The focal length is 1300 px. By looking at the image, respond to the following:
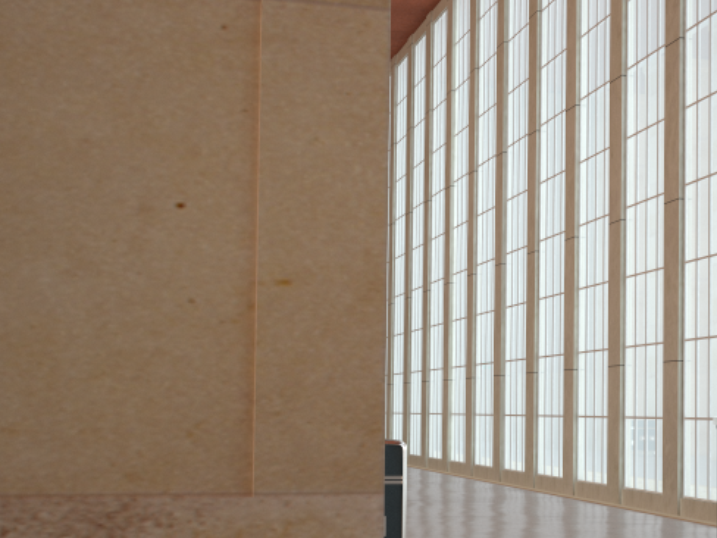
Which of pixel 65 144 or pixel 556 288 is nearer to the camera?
pixel 65 144

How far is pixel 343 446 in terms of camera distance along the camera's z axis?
546 centimetres

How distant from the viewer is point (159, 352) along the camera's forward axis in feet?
17.7

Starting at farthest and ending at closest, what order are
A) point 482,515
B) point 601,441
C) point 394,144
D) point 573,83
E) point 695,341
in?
point 394,144 → point 573,83 → point 601,441 → point 695,341 → point 482,515

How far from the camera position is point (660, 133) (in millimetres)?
29163

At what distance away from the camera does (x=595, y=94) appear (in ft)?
110

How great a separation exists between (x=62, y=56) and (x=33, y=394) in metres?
1.36

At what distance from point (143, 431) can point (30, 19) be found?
170cm

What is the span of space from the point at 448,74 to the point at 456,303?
28.0 feet

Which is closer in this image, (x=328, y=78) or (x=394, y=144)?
(x=328, y=78)

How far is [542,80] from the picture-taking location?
3774cm

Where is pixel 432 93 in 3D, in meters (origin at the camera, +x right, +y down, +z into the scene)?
(2.91, -6.78, 51.00)

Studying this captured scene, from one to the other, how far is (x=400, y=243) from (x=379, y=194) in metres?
50.5

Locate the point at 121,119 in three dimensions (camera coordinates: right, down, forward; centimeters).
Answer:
(-95, -60, 546)

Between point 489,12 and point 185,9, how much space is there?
39.0 meters

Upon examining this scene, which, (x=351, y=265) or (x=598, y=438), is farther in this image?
(x=598, y=438)

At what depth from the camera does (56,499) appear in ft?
17.2

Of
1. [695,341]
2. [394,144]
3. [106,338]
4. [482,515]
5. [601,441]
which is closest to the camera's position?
[106,338]

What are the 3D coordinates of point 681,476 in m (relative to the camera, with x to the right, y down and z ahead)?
(6.86, 4.42, 27.01)

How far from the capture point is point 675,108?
28079 mm

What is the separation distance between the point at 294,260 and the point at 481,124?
39146 mm

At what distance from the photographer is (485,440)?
4196 cm

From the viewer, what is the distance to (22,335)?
5.31 meters
